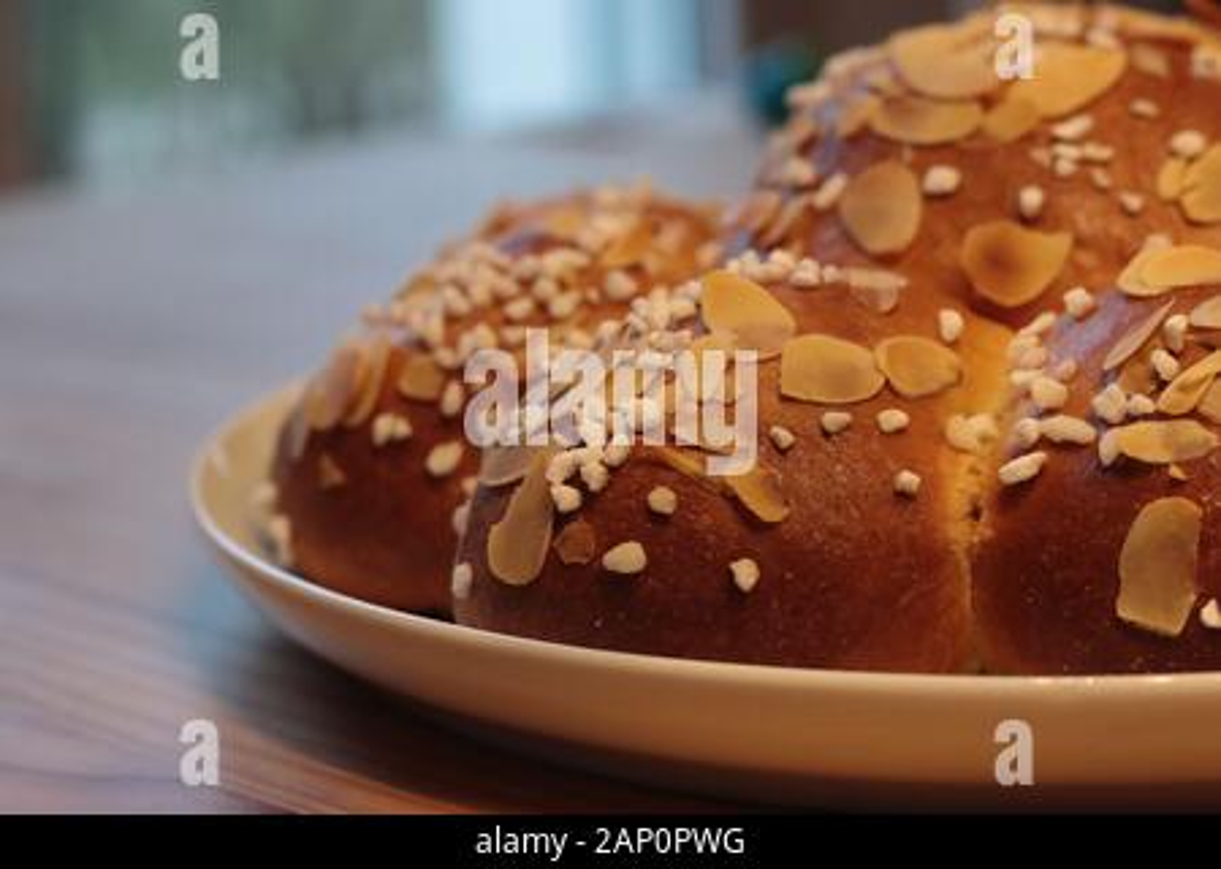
(1) Depth-wise, which is further back, the surface at (744, 574) or the surface at (763, 224)?
Solution: The surface at (763, 224)
(2) If you measured straight from the sliced almond flake @ (1162, 566) to the surface at (744, 574) with a ruler, what would you get? In centimetres, please. Round it.
Solution: 5 cm
(3) Estimate the camera's range to the sliced almond flake @ (1162, 566). In centimetres, please. Round it.
Solution: 33 cm
(4) depth of the surface at (921, 653)
In centimetres, please. Round it.
Solution: 34 cm
